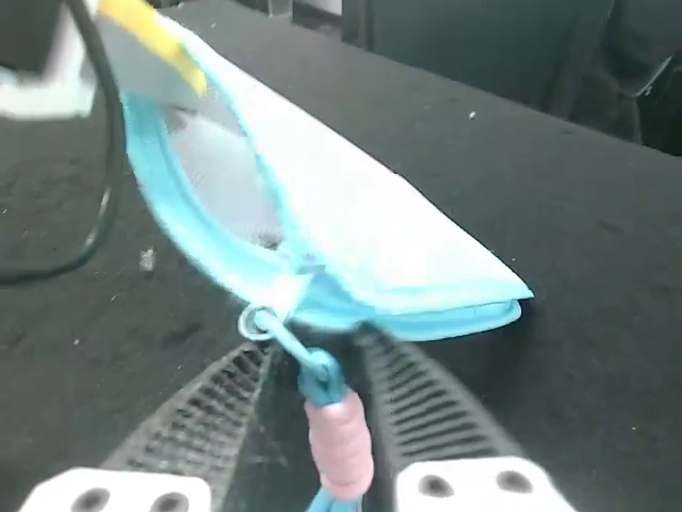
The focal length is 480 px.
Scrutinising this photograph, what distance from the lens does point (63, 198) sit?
0.345 meters

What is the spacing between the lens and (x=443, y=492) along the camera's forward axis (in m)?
0.077

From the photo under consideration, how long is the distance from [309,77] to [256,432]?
1.478 feet

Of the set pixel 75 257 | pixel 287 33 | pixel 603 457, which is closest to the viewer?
pixel 603 457

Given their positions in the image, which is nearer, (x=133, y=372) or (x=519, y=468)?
(x=519, y=468)

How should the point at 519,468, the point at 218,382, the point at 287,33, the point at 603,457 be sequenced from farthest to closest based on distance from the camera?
the point at 287,33, the point at 603,457, the point at 218,382, the point at 519,468

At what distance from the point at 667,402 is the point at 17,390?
316 mm

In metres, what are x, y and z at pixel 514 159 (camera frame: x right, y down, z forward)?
(0.144, -0.074, 0.390)

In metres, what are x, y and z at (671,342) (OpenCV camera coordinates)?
(0.182, 0.050, 0.261)

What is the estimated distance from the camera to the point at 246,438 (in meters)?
0.093

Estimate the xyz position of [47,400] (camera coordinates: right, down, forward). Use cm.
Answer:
(-13.7, 7.1, 23.1)

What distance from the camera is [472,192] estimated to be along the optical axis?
358mm

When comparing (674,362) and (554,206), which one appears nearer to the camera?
(674,362)

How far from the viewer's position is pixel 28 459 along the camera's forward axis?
8.28 inches

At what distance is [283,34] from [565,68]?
0.370 metres

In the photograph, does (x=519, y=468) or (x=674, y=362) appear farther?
(x=674, y=362)

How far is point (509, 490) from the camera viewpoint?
3.08 inches

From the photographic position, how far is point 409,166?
38.0 cm

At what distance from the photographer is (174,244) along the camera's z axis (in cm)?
30.9

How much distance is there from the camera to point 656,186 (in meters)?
0.367

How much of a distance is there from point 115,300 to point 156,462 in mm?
215

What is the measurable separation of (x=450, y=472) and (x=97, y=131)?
0.423 m

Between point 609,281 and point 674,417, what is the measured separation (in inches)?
3.48
